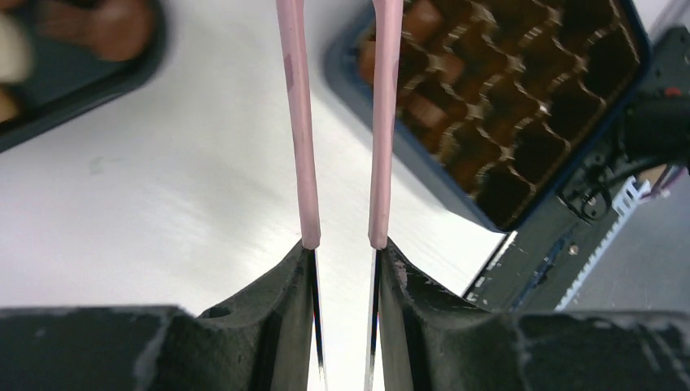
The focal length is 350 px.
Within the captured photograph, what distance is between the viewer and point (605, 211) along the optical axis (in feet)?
1.194

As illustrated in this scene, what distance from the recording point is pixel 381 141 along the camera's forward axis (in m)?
0.109

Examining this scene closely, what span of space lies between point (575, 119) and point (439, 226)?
13.4cm

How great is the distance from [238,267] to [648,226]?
0.453 meters

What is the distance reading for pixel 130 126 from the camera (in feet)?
0.698

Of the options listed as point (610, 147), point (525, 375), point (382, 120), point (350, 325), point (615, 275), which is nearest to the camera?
point (525, 375)

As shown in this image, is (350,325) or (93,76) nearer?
(93,76)

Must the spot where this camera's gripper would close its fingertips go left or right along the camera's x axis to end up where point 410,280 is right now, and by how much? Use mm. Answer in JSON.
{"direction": "right", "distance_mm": 18}

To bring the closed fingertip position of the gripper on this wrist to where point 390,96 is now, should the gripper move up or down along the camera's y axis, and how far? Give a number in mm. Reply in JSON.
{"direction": "up", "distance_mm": 48}

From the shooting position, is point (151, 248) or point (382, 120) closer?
point (382, 120)

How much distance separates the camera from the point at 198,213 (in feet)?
0.781

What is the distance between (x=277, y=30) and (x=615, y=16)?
23.9 cm

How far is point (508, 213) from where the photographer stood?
267 millimetres

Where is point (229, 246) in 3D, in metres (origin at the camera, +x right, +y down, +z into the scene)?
(-0.086, 0.035, 0.251)

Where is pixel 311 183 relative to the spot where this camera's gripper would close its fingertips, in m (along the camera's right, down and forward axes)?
(-0.011, -0.023, -0.036)

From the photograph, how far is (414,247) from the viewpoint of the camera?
0.995 ft

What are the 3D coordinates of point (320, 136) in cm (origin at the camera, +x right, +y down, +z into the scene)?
(-2.1, -4.3, 25.3)

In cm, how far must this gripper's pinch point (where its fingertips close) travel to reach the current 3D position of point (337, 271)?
14.2

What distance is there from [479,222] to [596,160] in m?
0.177

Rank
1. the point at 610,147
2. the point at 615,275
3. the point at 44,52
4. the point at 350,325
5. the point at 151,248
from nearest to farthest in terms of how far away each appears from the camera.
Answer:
the point at 44,52 → the point at 151,248 → the point at 350,325 → the point at 610,147 → the point at 615,275

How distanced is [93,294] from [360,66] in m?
0.223

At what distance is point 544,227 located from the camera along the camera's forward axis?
348 mm

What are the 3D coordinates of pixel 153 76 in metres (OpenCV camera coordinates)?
(-0.119, -0.072, 0.210)

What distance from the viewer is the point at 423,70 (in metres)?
0.220

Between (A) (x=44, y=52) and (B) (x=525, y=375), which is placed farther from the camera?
(A) (x=44, y=52)

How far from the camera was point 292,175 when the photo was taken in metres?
0.253

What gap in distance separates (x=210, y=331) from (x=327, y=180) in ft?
0.732
